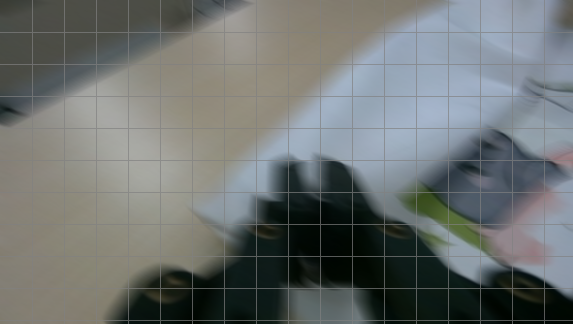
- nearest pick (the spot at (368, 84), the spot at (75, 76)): the spot at (368, 84)
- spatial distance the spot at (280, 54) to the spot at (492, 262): 249 millimetres
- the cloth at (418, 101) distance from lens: 172 millimetres
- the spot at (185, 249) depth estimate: 172 millimetres
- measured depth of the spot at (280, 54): 301 millimetres
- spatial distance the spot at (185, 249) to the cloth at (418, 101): 162 millimetres
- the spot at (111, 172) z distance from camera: 225 millimetres
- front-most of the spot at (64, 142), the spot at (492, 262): the spot at (492, 262)
